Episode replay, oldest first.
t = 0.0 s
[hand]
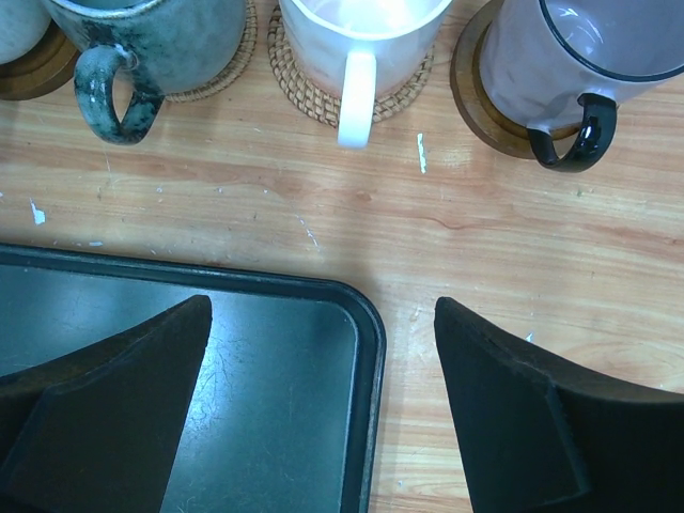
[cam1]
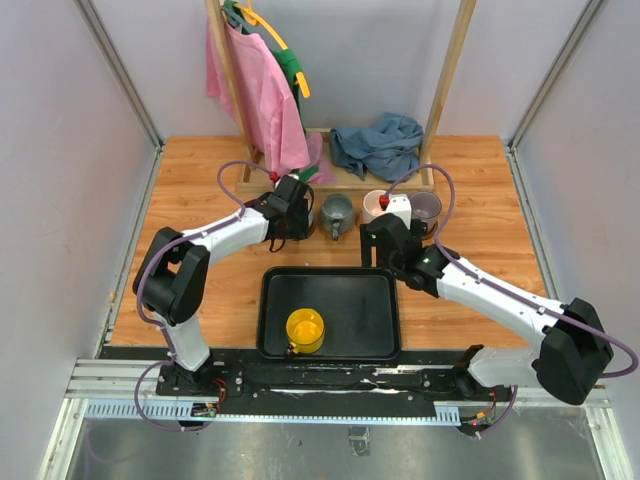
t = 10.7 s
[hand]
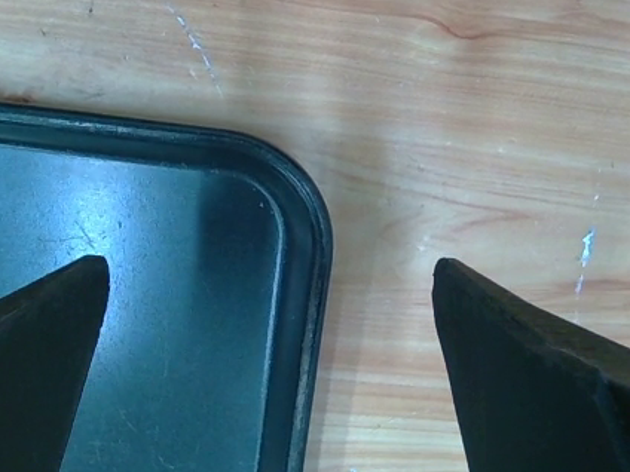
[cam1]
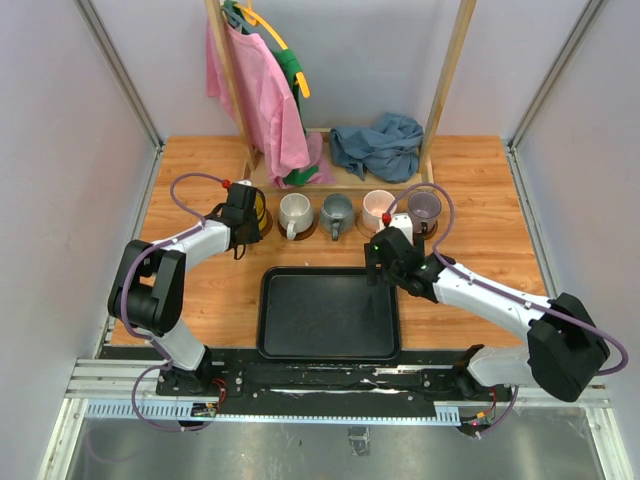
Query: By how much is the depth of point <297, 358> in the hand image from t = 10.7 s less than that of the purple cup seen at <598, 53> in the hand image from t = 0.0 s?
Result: 4.5 centimetres.
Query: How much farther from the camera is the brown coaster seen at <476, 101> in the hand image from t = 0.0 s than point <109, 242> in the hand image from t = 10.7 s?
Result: 5.5 centimetres.
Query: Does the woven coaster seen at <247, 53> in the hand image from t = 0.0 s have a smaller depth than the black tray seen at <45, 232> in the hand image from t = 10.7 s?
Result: Nope.
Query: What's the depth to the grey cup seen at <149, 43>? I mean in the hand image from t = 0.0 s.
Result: 19.1 centimetres.
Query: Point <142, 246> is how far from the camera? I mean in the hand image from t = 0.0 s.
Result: 26.9 centimetres.
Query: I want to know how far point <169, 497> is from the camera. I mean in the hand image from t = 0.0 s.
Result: 26.6 centimetres.
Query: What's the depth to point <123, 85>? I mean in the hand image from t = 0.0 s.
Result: 26.9 centimetres.
